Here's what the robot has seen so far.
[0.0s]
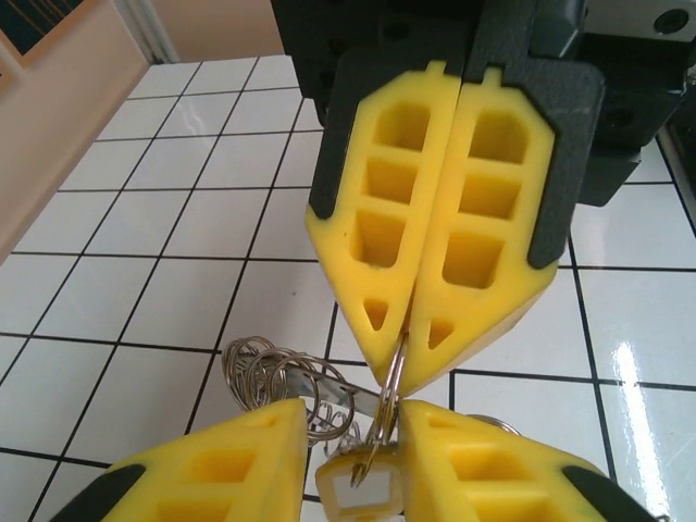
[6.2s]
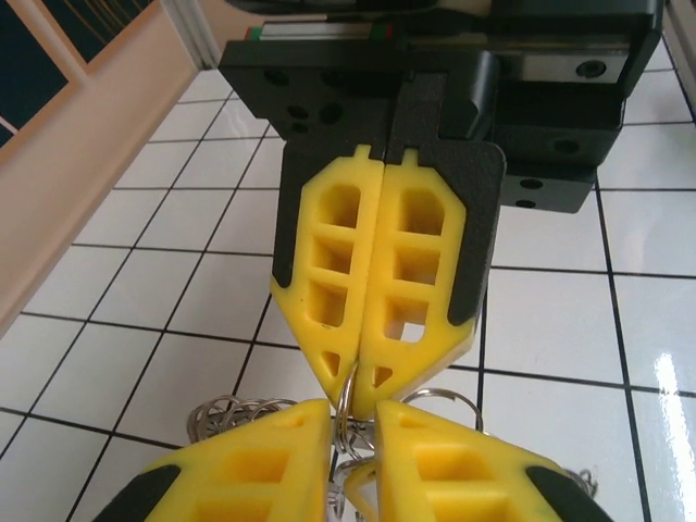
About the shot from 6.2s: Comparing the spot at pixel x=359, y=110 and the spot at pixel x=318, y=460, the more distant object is the spot at pixel x=359, y=110.
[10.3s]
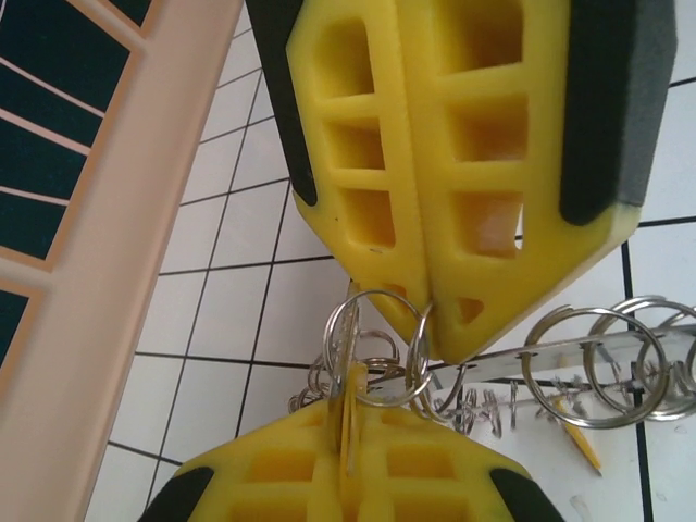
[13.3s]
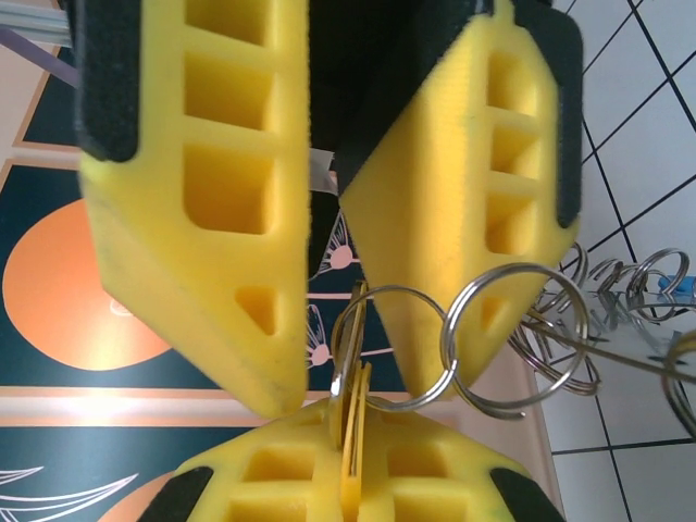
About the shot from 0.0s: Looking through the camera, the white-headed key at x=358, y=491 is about 11.5 centimeters away.
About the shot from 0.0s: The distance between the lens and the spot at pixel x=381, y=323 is 9.0 centimeters.
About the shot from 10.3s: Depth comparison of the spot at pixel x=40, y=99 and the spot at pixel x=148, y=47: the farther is the spot at pixel x=148, y=47.
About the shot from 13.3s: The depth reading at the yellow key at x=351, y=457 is 6.2 centimeters.
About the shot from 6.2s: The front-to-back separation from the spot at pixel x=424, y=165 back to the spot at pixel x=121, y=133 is 55.4 centimeters.
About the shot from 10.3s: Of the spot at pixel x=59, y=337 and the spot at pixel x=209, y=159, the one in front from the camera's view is the spot at pixel x=59, y=337.
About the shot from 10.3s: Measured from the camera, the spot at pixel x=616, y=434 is 23.2 centimeters away.
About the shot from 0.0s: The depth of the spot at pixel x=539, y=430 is 29.2 centimeters.
